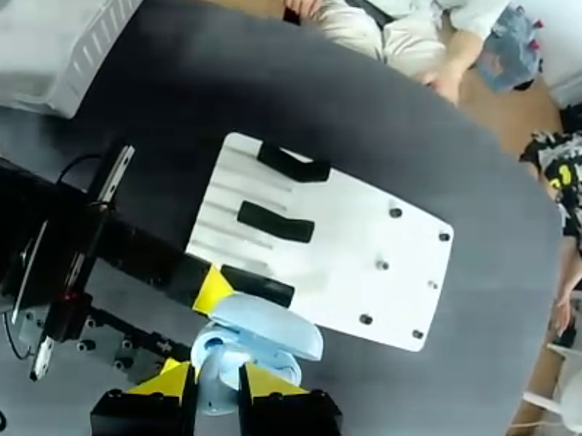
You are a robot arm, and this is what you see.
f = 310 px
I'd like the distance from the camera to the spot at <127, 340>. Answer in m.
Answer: It's 0.114 m away.
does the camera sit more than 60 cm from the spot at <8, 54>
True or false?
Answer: false
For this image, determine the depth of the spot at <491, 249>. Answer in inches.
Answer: Maybe 15.3 in.
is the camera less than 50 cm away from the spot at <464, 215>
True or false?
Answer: true
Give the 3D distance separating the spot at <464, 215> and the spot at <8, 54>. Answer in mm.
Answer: Close to 679 mm.
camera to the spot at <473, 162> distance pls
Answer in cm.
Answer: It's about 39.7 cm away.
